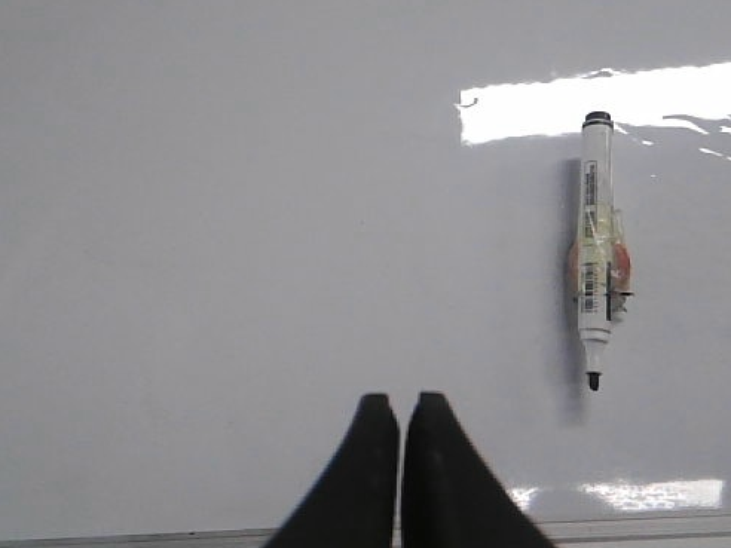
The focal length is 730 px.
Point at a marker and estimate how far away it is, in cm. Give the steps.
Location: (598, 229)
Edges: (598, 112), (598, 388)
Span in pixels = 388 − 112 = 276 px
Physical span ≈ 13.5 cm
Depth = focal length × physical span / span in pixels = 730 × 13.5 / 276 = 35.7 cm
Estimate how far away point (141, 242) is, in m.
0.36
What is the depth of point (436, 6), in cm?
42.1
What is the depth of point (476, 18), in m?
0.42
